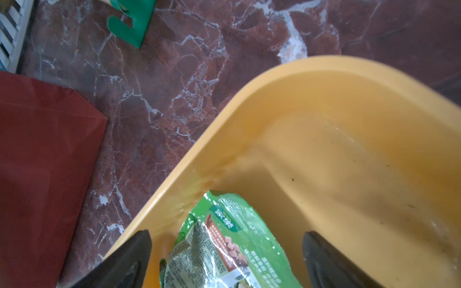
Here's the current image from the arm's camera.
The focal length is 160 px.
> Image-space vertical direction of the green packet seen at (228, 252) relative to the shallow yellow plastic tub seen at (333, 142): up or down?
down
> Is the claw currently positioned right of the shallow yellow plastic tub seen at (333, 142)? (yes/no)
no
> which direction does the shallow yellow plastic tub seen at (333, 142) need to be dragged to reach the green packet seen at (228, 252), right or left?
left
